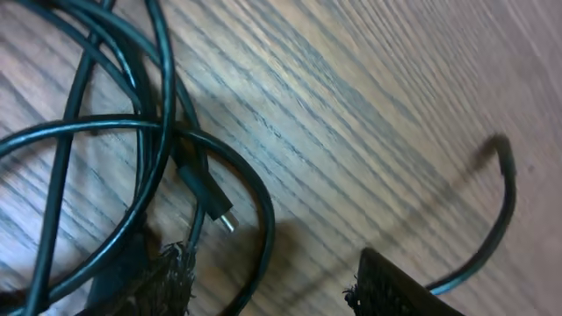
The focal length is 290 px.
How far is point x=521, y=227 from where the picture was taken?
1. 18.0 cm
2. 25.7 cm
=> 1.
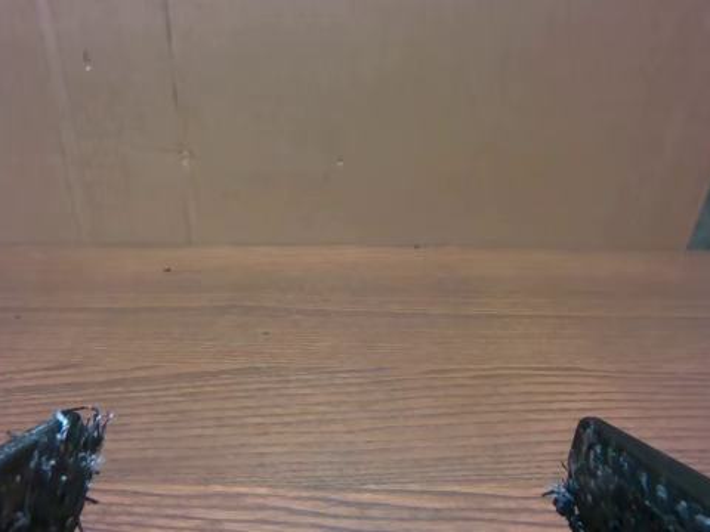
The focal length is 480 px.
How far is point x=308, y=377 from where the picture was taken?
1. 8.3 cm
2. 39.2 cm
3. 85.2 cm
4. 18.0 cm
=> 2.
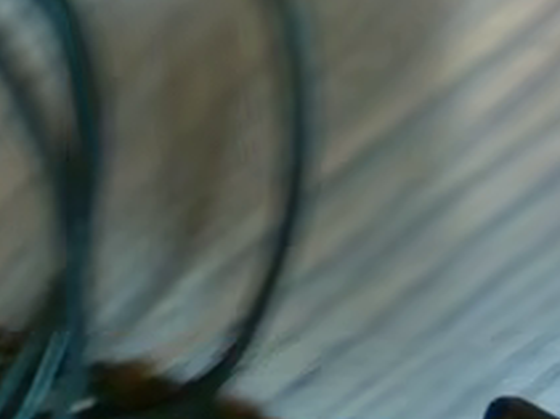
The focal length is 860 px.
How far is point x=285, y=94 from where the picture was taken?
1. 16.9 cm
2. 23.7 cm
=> 1.
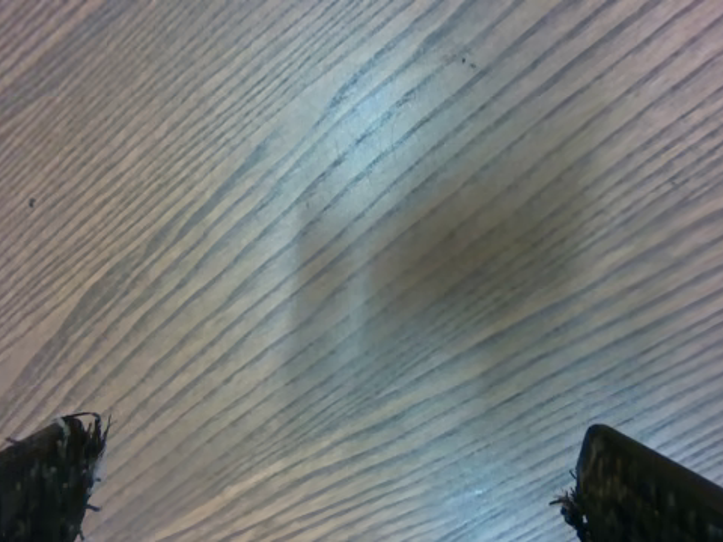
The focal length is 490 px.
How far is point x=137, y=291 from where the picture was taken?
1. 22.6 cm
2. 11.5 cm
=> 1.
